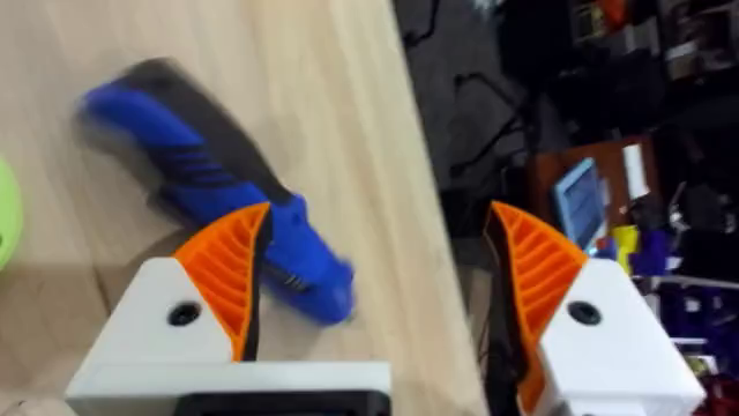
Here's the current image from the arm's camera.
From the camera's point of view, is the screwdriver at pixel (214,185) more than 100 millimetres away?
yep

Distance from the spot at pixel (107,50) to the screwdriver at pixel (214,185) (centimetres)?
approximately 9.8 centimetres

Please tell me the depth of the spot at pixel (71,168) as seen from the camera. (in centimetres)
approximately 21.2 centimetres

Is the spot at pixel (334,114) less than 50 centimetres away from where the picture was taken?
yep

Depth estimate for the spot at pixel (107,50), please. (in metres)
approximately 0.230 metres

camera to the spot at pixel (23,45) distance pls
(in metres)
approximately 0.203 metres

